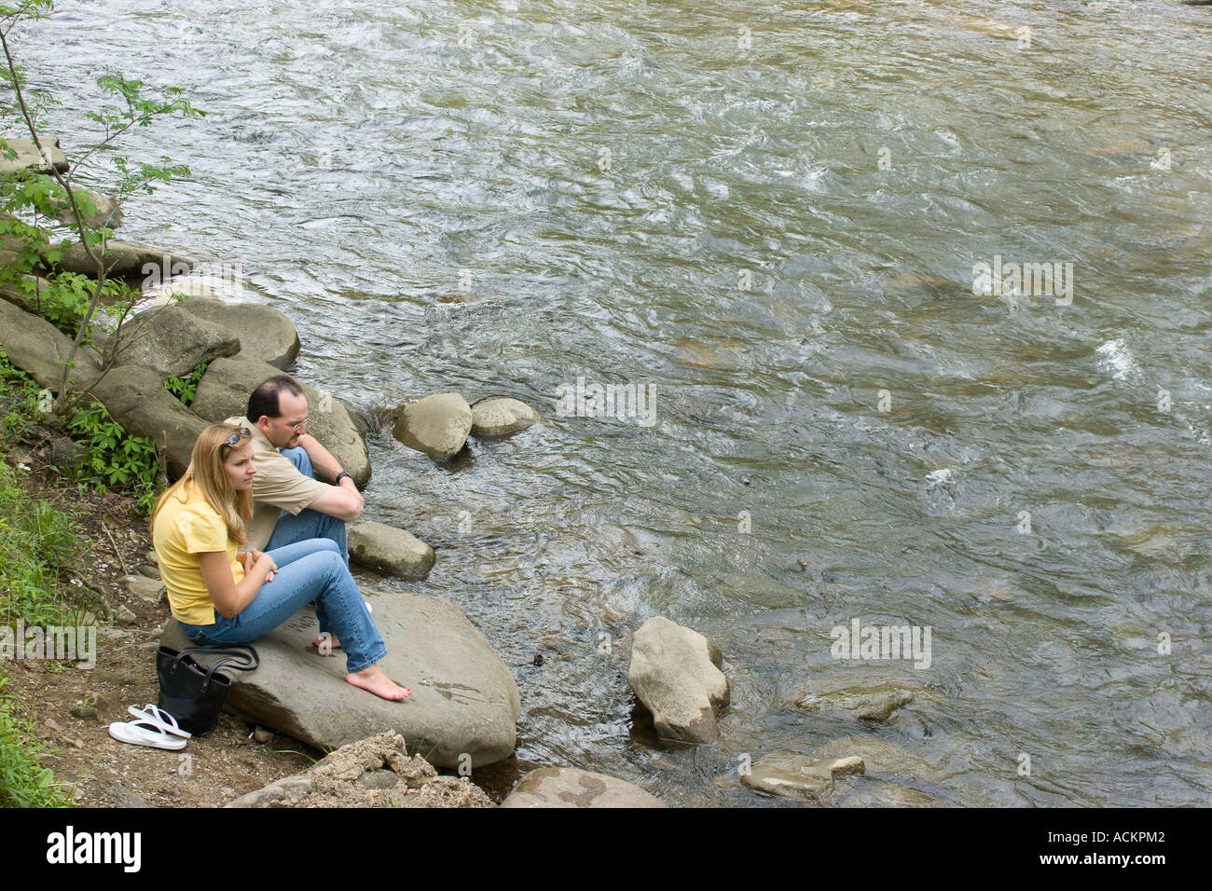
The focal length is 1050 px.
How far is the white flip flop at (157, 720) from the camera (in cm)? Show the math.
Edges: (129, 706), (191, 735)
Physical span ≈ 31.2 cm
Span in the image = sqrt((191 - 129)^2 + (735 - 706)^2) = 68 px
Depth = focal length * physical span / span in the image = 1050 * 31.2 / 68 = 481.8 cm
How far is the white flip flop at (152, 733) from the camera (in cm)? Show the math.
Edges: (108, 727), (187, 742)
Physical span ≈ 35.6 cm
Span in the image = sqrt((187 - 108)^2 + (742 - 727)^2) = 80 px
Depth = focal length * physical span / span in the image = 1050 * 35.6 / 80 = 467.2 cm
